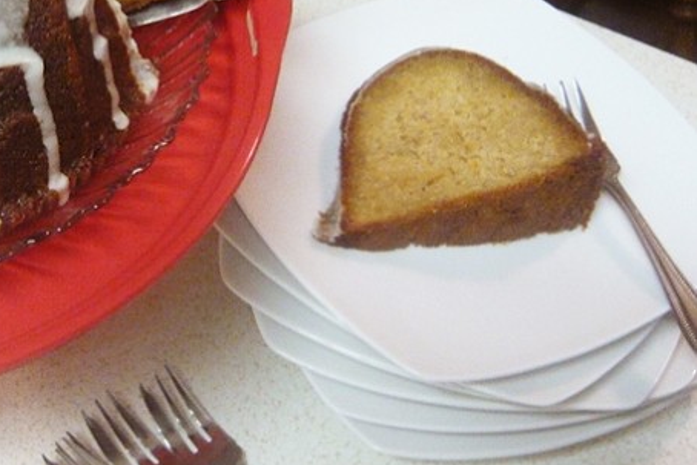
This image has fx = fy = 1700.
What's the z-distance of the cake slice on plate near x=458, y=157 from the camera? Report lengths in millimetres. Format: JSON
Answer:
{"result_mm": 690}
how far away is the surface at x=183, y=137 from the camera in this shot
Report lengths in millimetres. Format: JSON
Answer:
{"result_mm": 635}
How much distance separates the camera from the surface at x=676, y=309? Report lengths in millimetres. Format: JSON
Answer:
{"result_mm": 631}
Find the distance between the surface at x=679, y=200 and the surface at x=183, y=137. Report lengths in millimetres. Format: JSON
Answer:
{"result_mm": 204}
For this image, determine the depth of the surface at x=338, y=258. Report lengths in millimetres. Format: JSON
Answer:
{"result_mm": 653}
